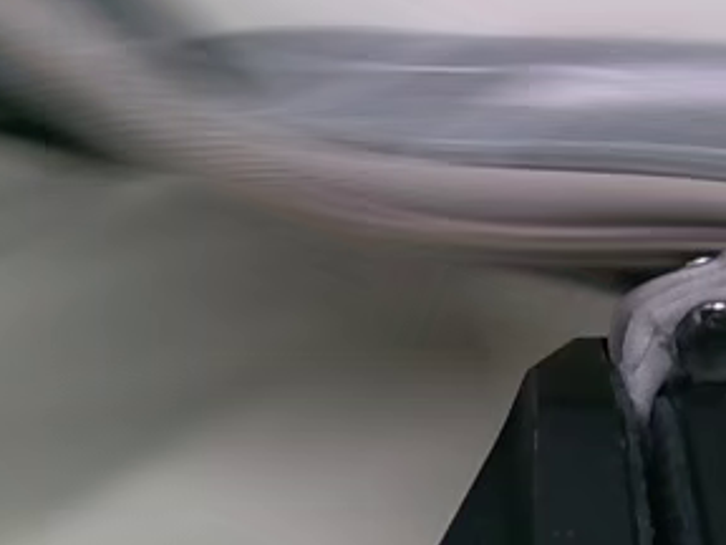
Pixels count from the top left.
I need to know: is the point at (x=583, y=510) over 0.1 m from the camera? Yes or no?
no
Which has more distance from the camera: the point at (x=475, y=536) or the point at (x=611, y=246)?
The point at (x=611, y=246), by depth.
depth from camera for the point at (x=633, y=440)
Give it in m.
Its depth is about 0.072 m.
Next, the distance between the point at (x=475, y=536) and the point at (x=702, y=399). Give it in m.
It comes to 0.021 m.
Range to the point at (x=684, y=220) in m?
0.085 m or so.
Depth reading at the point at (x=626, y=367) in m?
I'd estimate 0.078 m.
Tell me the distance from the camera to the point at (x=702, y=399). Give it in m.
It's about 0.073 m away.
